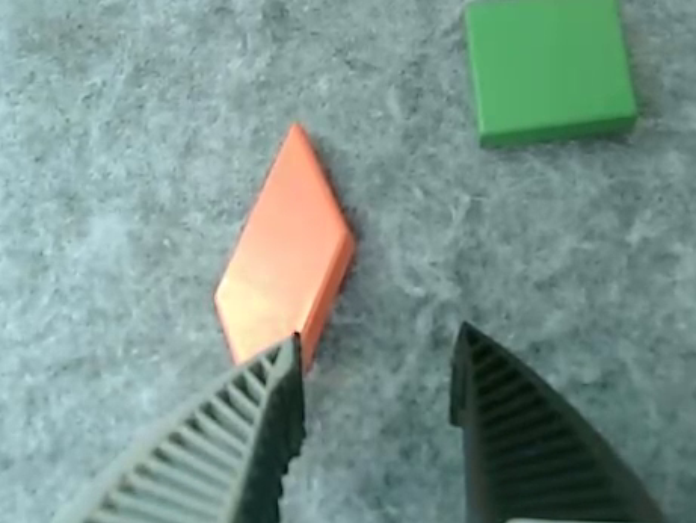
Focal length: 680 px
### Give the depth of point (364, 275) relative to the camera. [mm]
149 mm

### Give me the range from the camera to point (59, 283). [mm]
162 mm

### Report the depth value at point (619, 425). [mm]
132 mm

